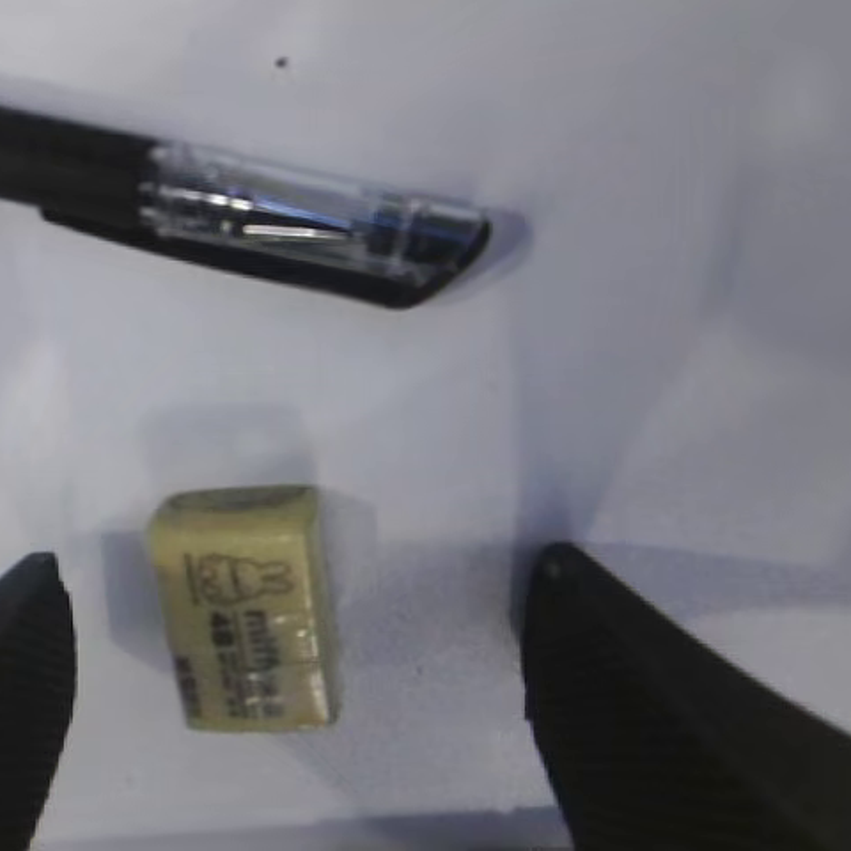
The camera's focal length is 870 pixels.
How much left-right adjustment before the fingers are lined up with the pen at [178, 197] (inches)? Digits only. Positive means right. -0.5
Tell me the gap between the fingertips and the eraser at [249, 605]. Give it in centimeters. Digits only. 1.1
